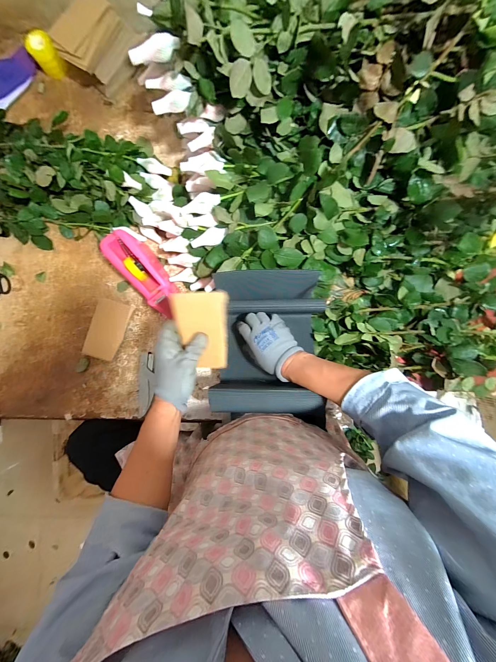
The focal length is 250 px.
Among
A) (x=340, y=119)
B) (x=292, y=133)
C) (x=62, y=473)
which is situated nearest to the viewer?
(x=340, y=119)

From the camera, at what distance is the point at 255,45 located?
39.9cm

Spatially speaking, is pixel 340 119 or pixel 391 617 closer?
pixel 391 617

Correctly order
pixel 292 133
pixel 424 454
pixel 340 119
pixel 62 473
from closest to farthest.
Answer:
pixel 424 454
pixel 340 119
pixel 292 133
pixel 62 473

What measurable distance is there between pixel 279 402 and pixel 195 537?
0.878 ft

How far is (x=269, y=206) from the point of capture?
1.591 feet

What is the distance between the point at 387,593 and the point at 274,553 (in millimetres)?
73

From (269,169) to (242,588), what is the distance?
579 millimetres

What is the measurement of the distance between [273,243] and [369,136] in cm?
24.7

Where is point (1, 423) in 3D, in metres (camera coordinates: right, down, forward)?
(-1.312, 0.493, 1.346)

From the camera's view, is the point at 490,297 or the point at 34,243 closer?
the point at 490,297

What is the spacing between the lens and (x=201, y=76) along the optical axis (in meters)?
0.442

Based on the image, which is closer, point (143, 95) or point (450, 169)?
point (450, 169)

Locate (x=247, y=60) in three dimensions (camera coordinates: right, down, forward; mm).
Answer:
(0, -433, 404)

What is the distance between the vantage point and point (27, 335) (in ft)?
2.049

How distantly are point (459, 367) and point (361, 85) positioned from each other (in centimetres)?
55.5

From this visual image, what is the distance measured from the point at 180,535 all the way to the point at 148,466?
0.480ft

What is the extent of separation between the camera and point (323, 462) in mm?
273

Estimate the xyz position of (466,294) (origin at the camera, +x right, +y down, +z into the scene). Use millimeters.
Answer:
(491, -81, 566)

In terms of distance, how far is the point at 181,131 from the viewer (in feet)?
1.676

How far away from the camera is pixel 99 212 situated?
22.80 inches

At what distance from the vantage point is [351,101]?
47.8 cm

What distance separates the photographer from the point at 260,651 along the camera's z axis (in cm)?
14.1
